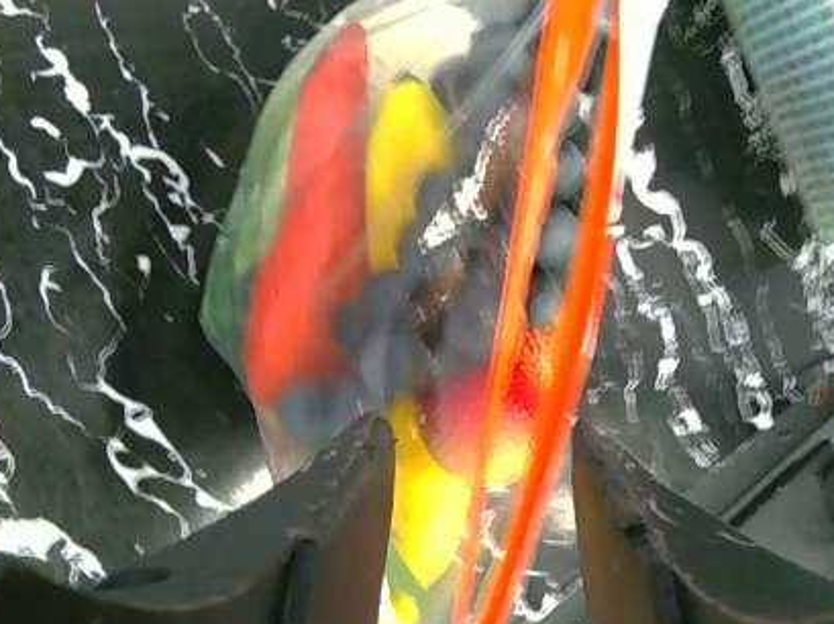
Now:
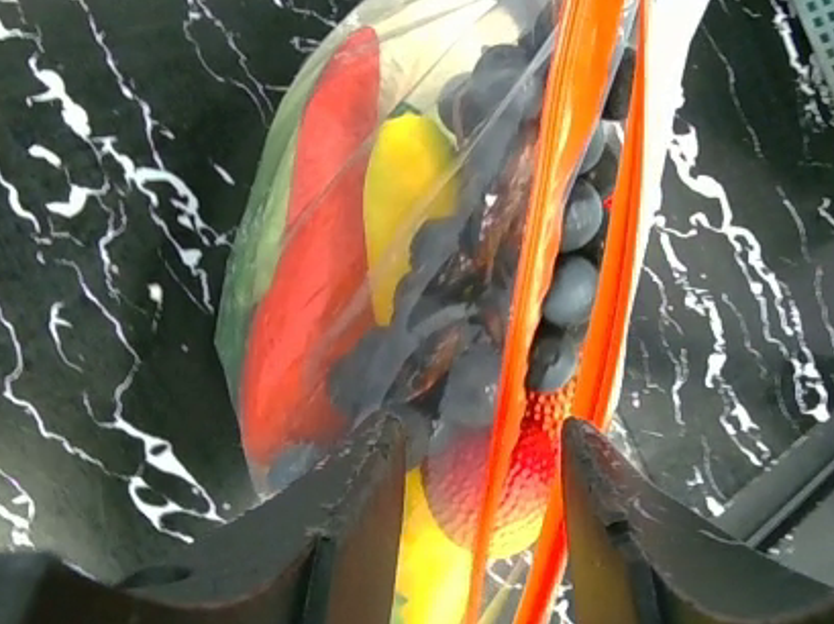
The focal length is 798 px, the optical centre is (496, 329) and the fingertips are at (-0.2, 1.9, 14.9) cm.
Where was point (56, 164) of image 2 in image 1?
[55, 135]
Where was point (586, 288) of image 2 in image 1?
[569, 236]
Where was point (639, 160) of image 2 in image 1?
[613, 133]
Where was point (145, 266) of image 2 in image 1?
[135, 238]
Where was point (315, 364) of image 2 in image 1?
[318, 308]
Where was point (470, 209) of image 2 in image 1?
[467, 159]
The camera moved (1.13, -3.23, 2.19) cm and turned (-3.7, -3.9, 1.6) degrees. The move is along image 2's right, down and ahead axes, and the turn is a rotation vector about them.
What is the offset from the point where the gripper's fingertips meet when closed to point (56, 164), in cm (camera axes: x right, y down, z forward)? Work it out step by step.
Match in image 1: (55, 135)
Lens distortion: small
With the camera's turn undone = (55, 135) rotated by (3.7, 3.9, -1.6) degrees = (111, 99)
Shift in y = 99 − 164 = -65 px
Pixels from centre = 99 − 329 = -230 px
Depth = (focal length × move down − pixels from centre × move ahead) ÷ shift = (798 × (-3.23) − (-230) × 2.19) ÷ (-65) = (-2577.54 − (-503.7)) ÷ (-65) = -2073.84 ÷ (-65) = 31.9 cm
Right of the camera ≈ -17.8 cm
Down from the camera ≈ -6.7 cm
From the fingertips = (right, down, depth) − fingertips = (-17.8, -6.7, 31.9) − (-0.2, 1.9, 14.9) = (-17.6, -8.6, 17.0) cm
Would closing now pinch that exact spot? no
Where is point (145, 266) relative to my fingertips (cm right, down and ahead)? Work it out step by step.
Match in image 1: (135, 238)
Lens distortion: small
With the camera's turn undone = (135, 238) rotated by (3.7, 3.9, -1.6) degrees = (193, 198)
Shift in y = 198 − 266 = -68 px
Pixels from centre = 198 − 329 = -131 px
Depth = (focal length × move down − pixels from centre × move ahead) ÷ shift = (798 × (-3.23) − (-131) × 2.19) ÷ (-68) = (-2577.54 − (-286.89)) ÷ (-68) = -2290.65 ÷ (-68) = 33.7 cm
Right of the camera = (x − centre x) × depth ÷ focal length = (145 − 496) × 33.7 ÷ 798 = -14.8 cm
Down from the camera = (y − centre y) × depth ÷ focal length = (266 − 329) × 33.7 ÷ 798 = -2.7 cm
From the fingertips = (right, down, depth) − fingertips = (-14.8, -2.7, 33.7) − (-0.2, 1.9, 14.9) = (-14.6, -4.6, 18.8) cm
Would closing now pinch that exact spot? no
